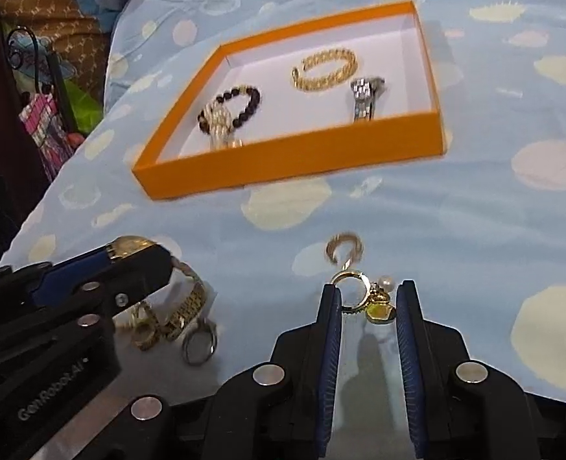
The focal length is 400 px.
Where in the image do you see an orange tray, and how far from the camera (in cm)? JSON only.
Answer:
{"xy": [296, 159], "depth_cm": 22.9}

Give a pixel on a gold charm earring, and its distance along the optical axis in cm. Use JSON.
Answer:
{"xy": [375, 299], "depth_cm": 12.8}

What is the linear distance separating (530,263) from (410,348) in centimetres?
9.3

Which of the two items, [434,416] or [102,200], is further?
[102,200]

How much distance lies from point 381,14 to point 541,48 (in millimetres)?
154

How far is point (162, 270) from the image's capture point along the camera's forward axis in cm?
16.8

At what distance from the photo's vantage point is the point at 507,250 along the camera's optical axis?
0.154 m

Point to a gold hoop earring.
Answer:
(345, 248)

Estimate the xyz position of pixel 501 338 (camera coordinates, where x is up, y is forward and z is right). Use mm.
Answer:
(-43, 132, 80)

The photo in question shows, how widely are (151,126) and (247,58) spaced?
0.403ft

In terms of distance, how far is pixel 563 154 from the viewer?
0.175 m

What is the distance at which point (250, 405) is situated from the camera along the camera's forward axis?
0.243 feet

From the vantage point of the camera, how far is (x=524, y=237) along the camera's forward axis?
6.08 inches

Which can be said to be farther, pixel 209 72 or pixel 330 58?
pixel 209 72

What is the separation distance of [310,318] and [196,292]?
6.8cm

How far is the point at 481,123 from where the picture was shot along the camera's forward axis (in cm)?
21.5

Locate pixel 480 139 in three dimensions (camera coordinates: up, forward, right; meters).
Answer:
(0.052, 0.207, 0.113)

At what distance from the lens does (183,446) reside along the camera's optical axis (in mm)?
72

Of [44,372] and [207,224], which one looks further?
[207,224]

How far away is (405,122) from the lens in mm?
198
